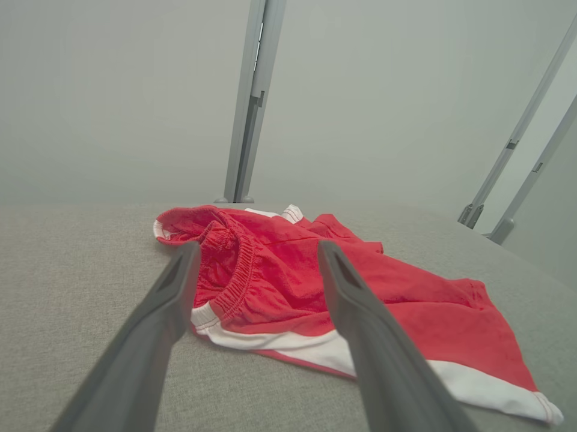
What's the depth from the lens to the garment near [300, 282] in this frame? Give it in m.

0.268 m

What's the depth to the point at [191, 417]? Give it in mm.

168 mm

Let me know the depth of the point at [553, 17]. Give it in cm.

89.7 cm

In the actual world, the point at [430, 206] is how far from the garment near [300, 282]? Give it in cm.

96.1 cm

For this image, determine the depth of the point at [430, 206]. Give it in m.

1.091 m

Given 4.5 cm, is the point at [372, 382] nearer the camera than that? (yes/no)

no

